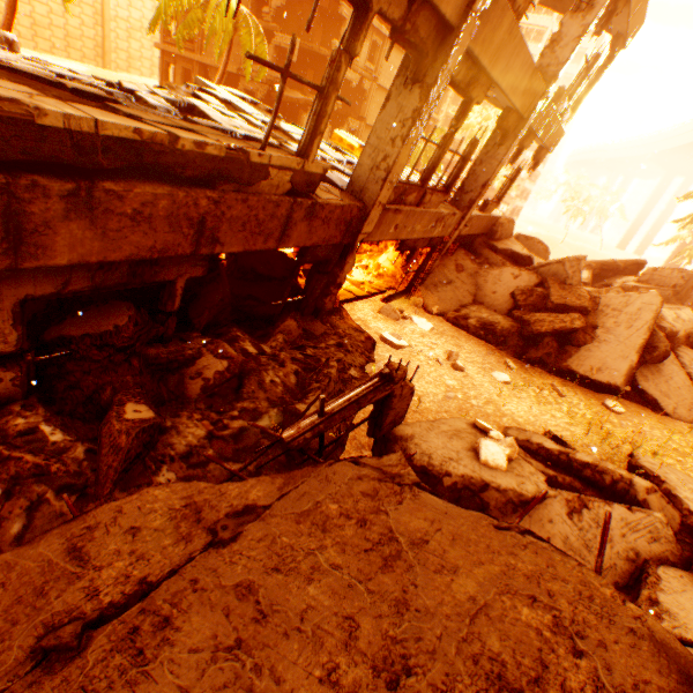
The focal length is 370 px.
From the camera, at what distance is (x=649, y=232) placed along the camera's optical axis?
206 feet

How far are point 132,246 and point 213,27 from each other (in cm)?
1995

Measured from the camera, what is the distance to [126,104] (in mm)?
4307

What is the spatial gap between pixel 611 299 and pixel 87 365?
490 inches

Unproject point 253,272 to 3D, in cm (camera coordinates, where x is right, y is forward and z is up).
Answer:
(-186, 742, 148)

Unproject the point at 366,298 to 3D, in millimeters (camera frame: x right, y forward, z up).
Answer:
(547, 10119, 1299)

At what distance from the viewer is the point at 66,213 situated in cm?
270

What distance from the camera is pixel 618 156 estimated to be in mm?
72183

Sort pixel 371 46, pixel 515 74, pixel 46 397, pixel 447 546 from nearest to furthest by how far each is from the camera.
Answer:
pixel 447 546, pixel 46 397, pixel 515 74, pixel 371 46

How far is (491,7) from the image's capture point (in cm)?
490

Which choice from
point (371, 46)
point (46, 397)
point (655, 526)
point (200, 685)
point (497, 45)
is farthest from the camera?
point (371, 46)

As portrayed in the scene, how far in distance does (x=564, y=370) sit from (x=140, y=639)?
422 inches

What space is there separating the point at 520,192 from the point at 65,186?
71.4m

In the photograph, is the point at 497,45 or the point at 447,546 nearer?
the point at 447,546

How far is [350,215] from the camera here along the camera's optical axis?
18.6 ft

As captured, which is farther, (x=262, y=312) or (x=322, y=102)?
(x=262, y=312)

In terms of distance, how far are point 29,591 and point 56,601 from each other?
0.86ft

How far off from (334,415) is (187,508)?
138 centimetres

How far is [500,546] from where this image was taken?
2253mm

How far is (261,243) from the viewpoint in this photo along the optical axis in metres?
4.54

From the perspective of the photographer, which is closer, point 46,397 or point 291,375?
point 46,397

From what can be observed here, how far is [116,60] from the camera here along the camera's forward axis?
60989 mm

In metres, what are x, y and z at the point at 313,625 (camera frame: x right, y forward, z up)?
(-0.16, 1.81, -1.39)
